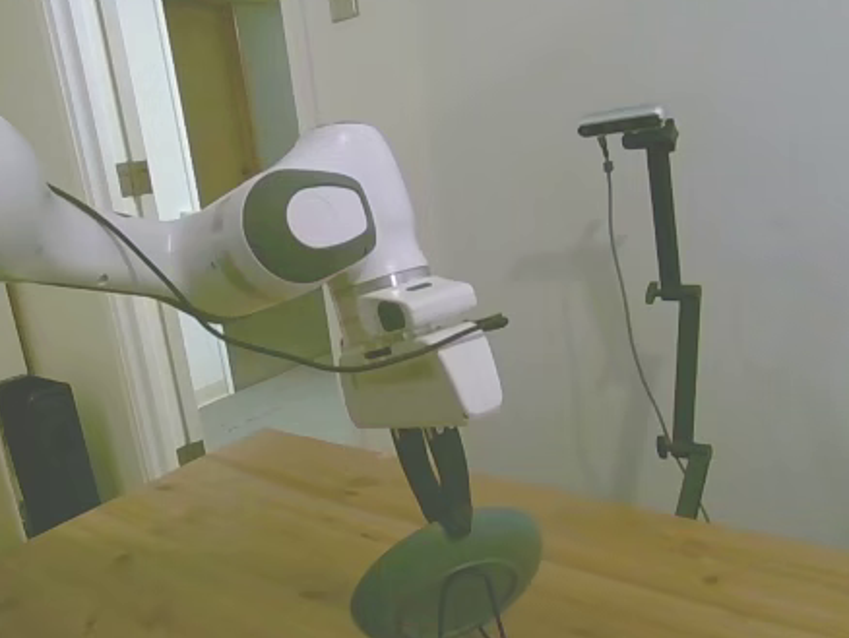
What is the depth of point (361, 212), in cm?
57.3
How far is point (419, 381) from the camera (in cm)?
59.9
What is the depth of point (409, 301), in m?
0.568
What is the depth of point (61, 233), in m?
0.534
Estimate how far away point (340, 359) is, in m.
0.712
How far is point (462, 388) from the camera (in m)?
0.554
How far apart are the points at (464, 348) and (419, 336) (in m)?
0.034
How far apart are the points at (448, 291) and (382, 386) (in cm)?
11.9
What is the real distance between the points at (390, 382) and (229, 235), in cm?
18.6
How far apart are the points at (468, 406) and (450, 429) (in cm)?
6.4
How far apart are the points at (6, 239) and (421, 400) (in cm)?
31.7
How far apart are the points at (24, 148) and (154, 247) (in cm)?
16.1
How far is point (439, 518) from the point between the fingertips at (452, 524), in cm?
1.8
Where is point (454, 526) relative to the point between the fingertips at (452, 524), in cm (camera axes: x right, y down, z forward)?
-0.1, -0.5, -2.6
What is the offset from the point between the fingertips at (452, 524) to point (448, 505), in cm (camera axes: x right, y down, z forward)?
-0.6, -2.2, -2.7
